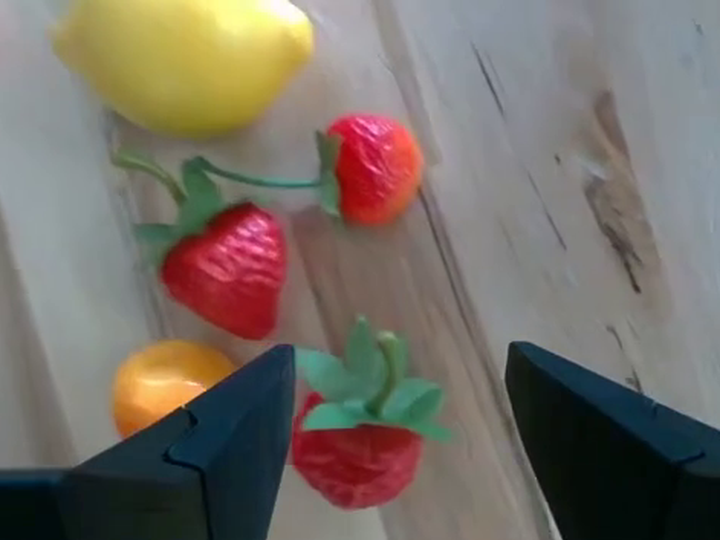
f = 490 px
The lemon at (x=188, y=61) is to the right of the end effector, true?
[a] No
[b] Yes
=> a
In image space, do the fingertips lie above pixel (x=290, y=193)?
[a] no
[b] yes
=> a
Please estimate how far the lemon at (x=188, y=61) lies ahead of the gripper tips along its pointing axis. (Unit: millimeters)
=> 14mm
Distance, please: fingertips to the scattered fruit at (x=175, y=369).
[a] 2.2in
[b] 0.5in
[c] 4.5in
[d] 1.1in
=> a
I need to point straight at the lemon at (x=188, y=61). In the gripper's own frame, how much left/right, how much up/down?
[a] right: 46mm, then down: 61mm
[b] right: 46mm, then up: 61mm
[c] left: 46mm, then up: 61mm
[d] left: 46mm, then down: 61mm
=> c
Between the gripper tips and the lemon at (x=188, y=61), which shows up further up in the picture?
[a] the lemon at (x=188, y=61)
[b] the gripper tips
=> a
